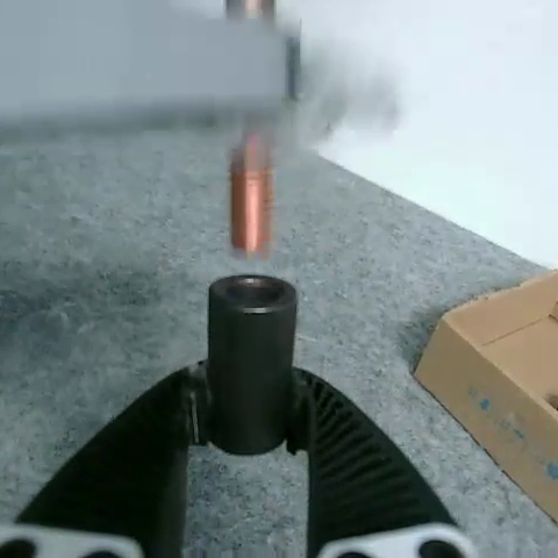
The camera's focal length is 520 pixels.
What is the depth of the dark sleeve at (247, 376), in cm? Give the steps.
True span ~ 4.1 cm
Edges: (243, 455), (254, 274)
Span in pixels = sqrt((254 - 243)**2 + (455 - 274)**2) = 181 px
Depth = focal length * true span / span in pixels = 520 * 4.1 / 181 = 11.8 cm
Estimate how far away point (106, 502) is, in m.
0.082
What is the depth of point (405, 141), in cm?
49.2
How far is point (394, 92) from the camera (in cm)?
48.2
